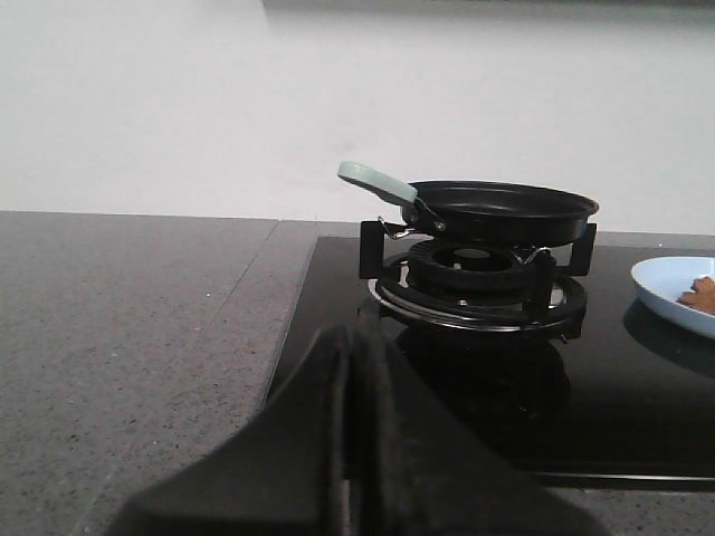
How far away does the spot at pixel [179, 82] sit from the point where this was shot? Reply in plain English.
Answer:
About 70 cm.
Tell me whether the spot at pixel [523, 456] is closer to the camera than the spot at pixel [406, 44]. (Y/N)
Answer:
Y
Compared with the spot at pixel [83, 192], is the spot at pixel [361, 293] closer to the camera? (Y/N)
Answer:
Y
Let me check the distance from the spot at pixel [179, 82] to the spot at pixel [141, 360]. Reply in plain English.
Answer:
About 45 cm.
